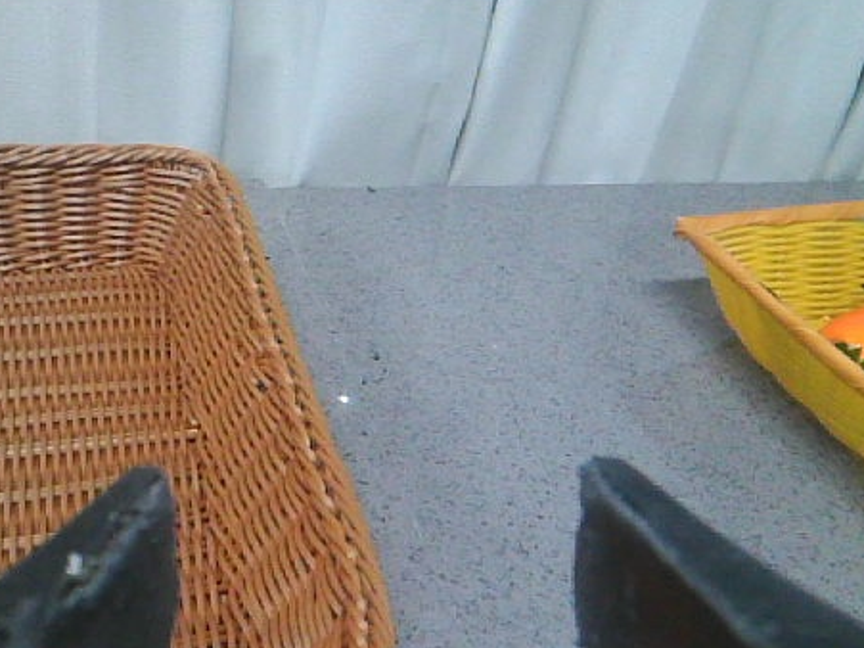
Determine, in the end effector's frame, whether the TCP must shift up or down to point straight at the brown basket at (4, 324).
Down
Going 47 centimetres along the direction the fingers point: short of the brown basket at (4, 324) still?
No
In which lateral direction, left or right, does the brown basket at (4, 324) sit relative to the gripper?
left
